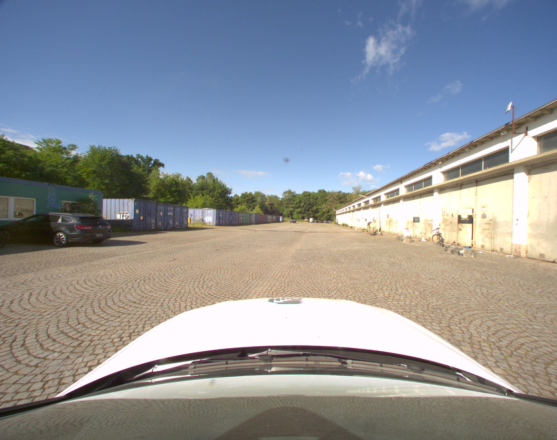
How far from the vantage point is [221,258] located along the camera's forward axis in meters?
7.54

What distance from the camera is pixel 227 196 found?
252 feet

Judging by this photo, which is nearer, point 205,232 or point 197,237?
point 197,237

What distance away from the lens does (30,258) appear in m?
6.67

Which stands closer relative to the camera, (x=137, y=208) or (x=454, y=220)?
(x=454, y=220)

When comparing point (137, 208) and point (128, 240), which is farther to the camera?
point (137, 208)

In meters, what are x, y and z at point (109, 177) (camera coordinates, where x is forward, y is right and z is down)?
(37.63, -31.26, -7.32)

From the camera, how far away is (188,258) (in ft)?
24.0

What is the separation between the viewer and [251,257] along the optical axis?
7.94m

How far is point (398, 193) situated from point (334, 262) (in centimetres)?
1848

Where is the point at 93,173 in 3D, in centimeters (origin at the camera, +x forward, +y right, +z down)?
(3586, -3249, -771)

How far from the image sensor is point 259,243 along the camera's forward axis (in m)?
12.2

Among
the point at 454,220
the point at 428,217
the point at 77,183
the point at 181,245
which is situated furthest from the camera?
the point at 77,183

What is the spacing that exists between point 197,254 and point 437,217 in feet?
50.9

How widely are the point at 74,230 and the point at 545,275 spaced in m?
16.5

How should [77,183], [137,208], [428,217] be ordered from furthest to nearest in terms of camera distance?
[77,183] → [137,208] → [428,217]

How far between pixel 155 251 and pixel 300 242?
838 centimetres

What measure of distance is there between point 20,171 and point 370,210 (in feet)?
146

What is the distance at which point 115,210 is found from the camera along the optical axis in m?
17.2

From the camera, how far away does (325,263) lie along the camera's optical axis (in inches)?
276

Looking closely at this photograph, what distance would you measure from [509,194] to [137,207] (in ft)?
77.7

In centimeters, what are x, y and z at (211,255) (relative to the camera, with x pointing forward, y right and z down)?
(796, -270, 139)

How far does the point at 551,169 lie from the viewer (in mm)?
7599
